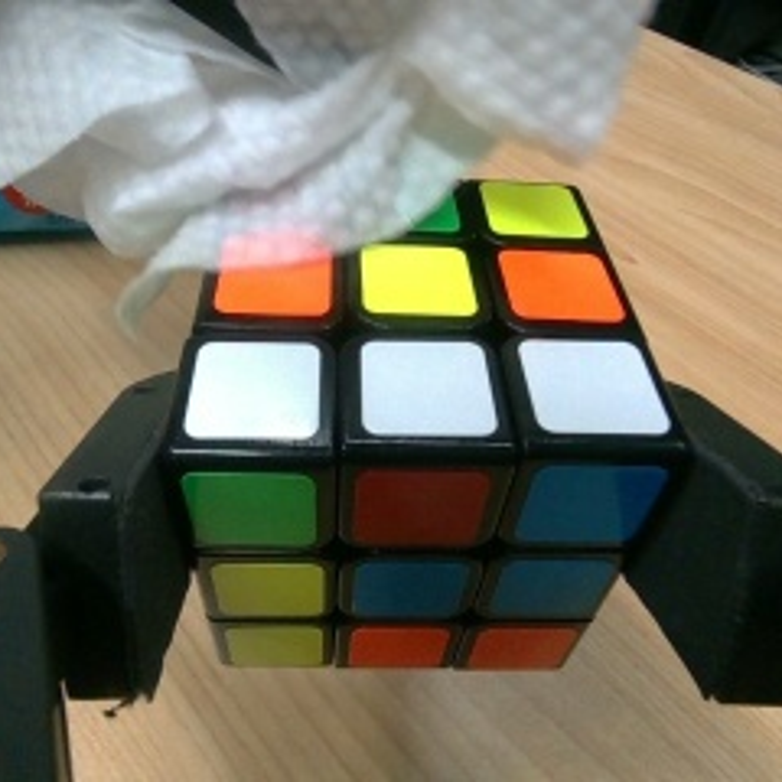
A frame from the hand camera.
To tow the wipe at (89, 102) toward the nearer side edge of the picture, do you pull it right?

No.

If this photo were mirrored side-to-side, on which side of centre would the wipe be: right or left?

Right.

